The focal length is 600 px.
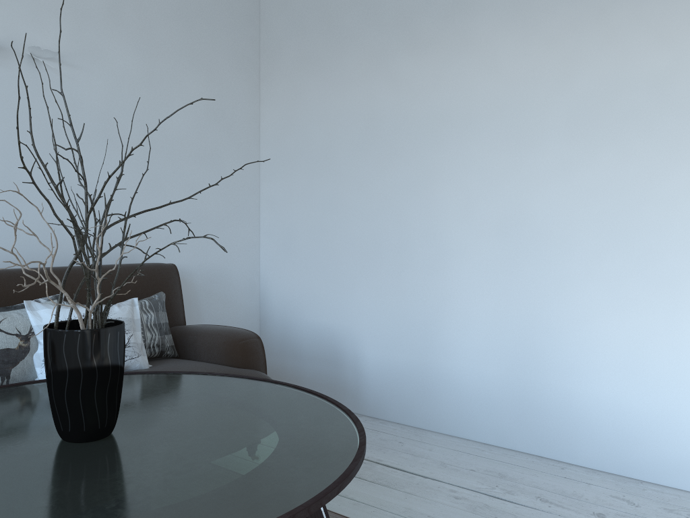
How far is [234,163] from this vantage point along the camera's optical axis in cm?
347

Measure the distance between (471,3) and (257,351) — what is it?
186 cm

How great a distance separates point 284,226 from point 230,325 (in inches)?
26.1

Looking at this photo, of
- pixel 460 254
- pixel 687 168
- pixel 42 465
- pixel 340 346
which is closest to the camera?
pixel 42 465

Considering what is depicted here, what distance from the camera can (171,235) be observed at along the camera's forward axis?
10.3 ft

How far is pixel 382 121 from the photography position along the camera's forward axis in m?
3.09

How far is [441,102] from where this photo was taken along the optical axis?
2885 millimetres

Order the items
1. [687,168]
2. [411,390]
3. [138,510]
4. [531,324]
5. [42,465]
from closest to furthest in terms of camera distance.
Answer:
[138,510], [42,465], [687,168], [531,324], [411,390]

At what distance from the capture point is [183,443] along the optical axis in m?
1.39

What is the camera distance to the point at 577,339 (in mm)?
2549

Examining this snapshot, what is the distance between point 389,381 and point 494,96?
150cm

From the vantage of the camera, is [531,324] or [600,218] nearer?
[600,218]

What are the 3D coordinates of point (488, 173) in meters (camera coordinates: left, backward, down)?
(-0.66, -2.76, -0.44)

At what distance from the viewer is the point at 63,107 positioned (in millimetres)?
2650

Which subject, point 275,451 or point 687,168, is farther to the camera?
point 687,168

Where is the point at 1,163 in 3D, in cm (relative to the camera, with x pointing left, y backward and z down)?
(141, -245, -44)

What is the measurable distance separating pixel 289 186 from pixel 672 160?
1.99 m

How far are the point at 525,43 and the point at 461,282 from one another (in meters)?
1.11

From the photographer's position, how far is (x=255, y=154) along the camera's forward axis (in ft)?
11.8

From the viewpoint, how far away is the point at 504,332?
9.01 feet

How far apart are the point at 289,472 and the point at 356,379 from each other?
6.74 feet

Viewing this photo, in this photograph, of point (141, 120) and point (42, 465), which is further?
point (141, 120)

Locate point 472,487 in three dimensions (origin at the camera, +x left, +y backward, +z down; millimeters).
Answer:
(-499, -2334, 848)
